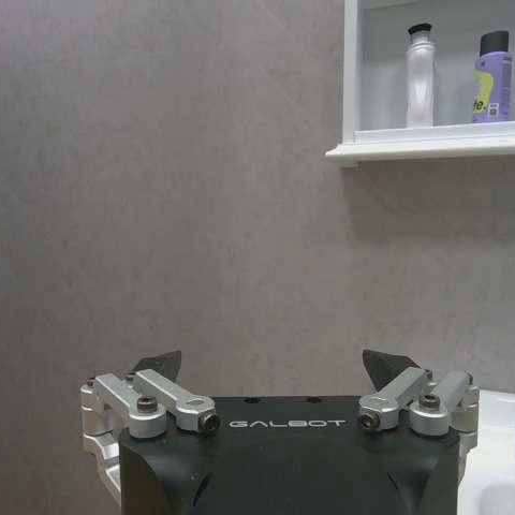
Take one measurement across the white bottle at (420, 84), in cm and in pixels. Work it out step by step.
Actual size ≈ 14.3 cm
Endpoints: (420, 24), (420, 126)
Size in the image = 126 - 24 = 102 px
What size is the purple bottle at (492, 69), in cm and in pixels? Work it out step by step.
Actual size ≈ 11.7 cm
Endpoints: (491, 121), (494, 32)
Size in the image = √((494 - 491)² + (121 - 32)²) = 89 px
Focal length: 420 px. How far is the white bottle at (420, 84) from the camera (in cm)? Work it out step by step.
Distance from the camera = focal length × actual size / size in the image = 420 × 14.3 / 102 = 58.9 cm
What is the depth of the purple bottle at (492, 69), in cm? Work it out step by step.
Distance from the camera = focal length × actual size / size in the image = 420 × 11.7 / 89 = 55.2 cm
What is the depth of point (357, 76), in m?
0.613
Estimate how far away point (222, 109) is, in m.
0.787
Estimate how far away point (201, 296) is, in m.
0.854
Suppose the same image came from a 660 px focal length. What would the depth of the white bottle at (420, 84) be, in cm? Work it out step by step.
Distance from the camera = focal length × actual size / size in the image = 660 × 14.3 / 102 = 92.5 cm
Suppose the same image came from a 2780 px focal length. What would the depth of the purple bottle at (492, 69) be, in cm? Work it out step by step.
Distance from the camera = focal length × actual size / size in the image = 2780 × 11.7 / 89 = 365.5 cm
